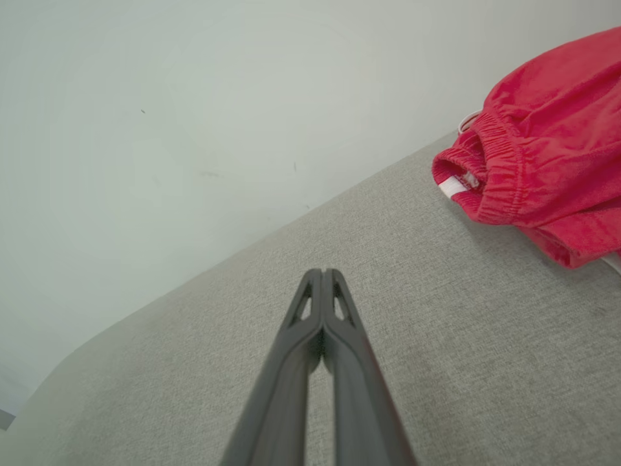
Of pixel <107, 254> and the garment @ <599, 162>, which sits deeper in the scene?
Pixel <107, 254> is further away.
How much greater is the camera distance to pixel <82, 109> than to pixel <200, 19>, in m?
I'd say 0.076m.
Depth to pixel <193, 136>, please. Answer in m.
Around 0.577m.
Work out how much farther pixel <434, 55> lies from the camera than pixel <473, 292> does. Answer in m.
Something like 0.319m.
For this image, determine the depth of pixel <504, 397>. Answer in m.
The depth is 0.134m.
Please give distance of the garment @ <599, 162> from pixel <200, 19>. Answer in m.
roughly 0.544m
